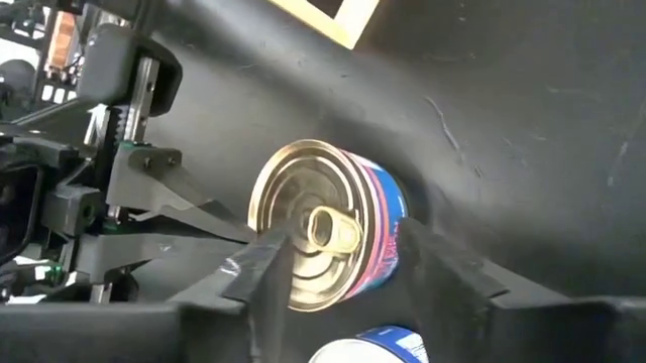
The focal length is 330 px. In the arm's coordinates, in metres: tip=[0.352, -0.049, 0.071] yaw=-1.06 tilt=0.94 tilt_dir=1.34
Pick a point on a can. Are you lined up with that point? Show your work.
Can: at (321, 187)
Where the gripper would land if lowered straight down: (448, 240)
Error right in the image ≈ -0.042 m
Error up in the image ≈ 0.026 m
Image right, in the arm's axes = (cos(yaw), sin(yaw)) = (cos(-1.06), sin(-1.06)) = (0.489, -0.872)
Image up, in the arm's axes = (-sin(yaw), cos(yaw)) = (0.872, 0.489)
Move = error right × image right + error up × image up = -0.042 × (0.489, -0.872) + 0.026 × (0.872, 0.489) = (0.002, 0.049) m
New position = tip + move = (0.352, -0.049) + (0.002, 0.049) = (0.354, 0.000) m
Length of the move = √(0.002² + 0.049²) = 0.049 m
Lined up (within 0.02 m)? 0.049 ≥ 0.02, so no
